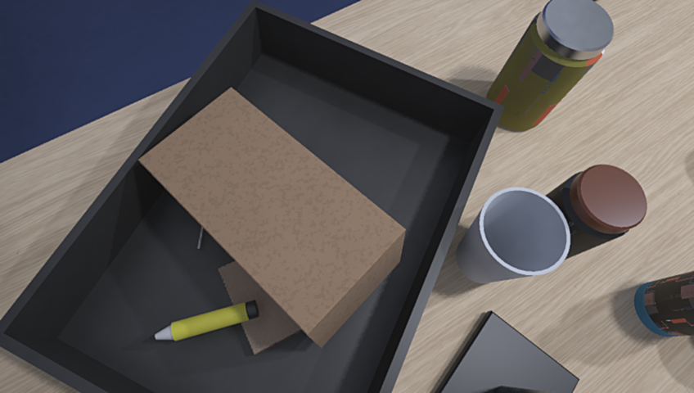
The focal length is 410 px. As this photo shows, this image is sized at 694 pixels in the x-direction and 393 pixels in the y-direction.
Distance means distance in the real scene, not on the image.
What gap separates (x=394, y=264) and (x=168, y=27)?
73.5 cm

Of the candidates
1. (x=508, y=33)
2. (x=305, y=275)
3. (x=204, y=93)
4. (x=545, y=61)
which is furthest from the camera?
(x=508, y=33)

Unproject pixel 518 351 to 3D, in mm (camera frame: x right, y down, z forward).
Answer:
(165, 149, 400)

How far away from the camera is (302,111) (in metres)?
0.50

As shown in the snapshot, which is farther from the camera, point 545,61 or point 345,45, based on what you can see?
point 345,45

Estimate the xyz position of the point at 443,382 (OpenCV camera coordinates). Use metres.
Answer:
(0.091, 0.174, 0.388)

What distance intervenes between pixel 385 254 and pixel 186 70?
83.0 cm

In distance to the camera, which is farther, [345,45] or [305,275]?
[345,45]

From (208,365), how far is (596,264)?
41.6 cm

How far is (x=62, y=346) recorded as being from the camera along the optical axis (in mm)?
370

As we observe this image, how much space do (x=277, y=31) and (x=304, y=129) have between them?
0.12 meters

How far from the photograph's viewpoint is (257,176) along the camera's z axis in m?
0.35

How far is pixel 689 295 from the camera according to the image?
0.37 metres

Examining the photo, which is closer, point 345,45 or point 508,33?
point 345,45

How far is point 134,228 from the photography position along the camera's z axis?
42.9 centimetres

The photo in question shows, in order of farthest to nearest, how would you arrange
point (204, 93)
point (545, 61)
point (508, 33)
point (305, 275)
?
point (508, 33) > point (204, 93) > point (545, 61) > point (305, 275)

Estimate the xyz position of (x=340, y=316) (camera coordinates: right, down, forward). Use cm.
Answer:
(-0.5, 10.0, 34.5)

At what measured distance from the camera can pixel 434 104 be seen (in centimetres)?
46.5

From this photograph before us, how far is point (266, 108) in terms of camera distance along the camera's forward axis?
19.54 inches

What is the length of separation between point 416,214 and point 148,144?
281 mm

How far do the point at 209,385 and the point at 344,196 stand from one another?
0.22 metres

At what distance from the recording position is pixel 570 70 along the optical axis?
1.313 ft

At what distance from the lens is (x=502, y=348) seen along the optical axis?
1.311ft
